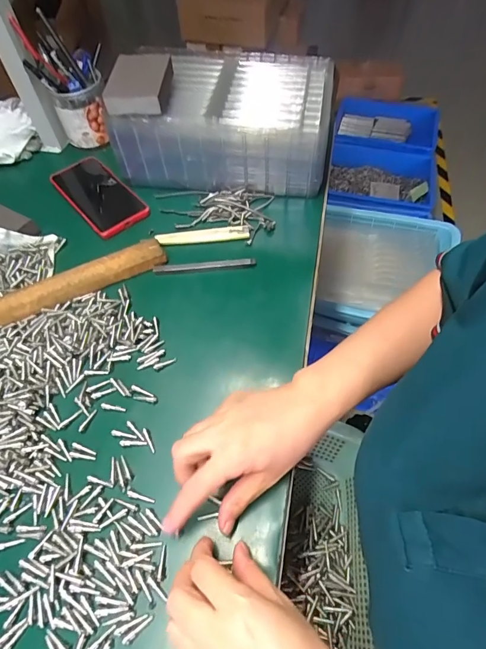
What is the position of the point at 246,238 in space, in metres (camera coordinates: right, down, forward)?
(0.004, -0.111, 0.504)

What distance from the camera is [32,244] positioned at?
492 mm

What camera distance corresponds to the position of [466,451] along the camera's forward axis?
0.20 m

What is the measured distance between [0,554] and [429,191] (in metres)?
1.50

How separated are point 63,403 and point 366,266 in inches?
25.41

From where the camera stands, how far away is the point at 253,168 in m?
0.51

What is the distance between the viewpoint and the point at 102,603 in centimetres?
29.6

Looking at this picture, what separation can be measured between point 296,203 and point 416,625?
475mm

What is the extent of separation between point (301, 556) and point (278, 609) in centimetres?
18.1

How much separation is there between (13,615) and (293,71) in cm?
65.0

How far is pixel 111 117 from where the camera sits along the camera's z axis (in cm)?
47.3

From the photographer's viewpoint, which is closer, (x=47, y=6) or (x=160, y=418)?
(x=160, y=418)

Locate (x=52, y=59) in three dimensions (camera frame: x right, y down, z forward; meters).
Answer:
(-0.262, -0.364, 0.536)

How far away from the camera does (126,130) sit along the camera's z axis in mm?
490

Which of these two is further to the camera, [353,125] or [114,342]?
[353,125]

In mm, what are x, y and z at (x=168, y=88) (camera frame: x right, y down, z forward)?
(-94, -294, 487)

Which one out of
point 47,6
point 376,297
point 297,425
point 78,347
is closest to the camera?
point 297,425

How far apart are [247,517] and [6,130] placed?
663mm

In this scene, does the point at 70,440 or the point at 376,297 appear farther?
the point at 376,297

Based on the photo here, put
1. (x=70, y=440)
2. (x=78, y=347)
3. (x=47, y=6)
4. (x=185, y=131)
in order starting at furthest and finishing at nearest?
(x=47, y=6) > (x=185, y=131) > (x=78, y=347) > (x=70, y=440)

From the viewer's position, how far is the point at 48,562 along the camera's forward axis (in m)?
0.31

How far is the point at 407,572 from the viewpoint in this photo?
0.641 feet

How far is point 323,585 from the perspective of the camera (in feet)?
1.29
